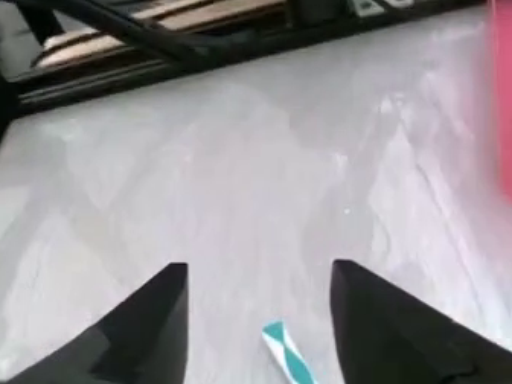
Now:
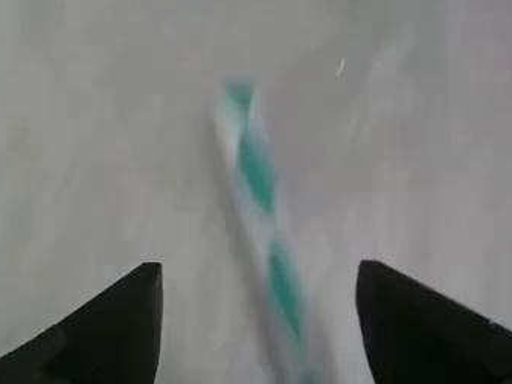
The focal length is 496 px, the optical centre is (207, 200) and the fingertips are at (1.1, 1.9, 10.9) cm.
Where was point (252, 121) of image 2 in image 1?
[287, 343]
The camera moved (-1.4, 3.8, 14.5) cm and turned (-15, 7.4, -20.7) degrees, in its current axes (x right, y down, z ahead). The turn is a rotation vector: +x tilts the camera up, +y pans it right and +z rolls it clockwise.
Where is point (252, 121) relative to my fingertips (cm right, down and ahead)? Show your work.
Match in image 1: (287, 343)
Lens distortion: small
Corrected for the turn = (287, 343) rotated by (15, -7.4, 20.7) degrees = (191, 218)
Parallax in y = 218 - 121 = 97 px
Pixels from centre = 218 - 200 = 18 px
Depth = (focal length * move down - pixels from centre * move ahead) / parallax = (496 * 3.8 - 18 * 14.5) / 97 = (1884.8 - 261) / 97 = 1623.8 / 97 = 16.7 cm
Right of the camera = (x - centre x) * depth / focal length = (252 - 207) * 16.7 / 496 = 1.5 cm
Down from the camera = (y - centre y) * depth / focal length = (121 - 200) * 16.7 / 496 = -2.7 cm
Offset = (right, down, depth) - fingertips = (1.5, -2.7, 16.7) - (1.1, 1.9, 10.9) = (0.4, -4.6, 5.8) cm
Between the fingers? no
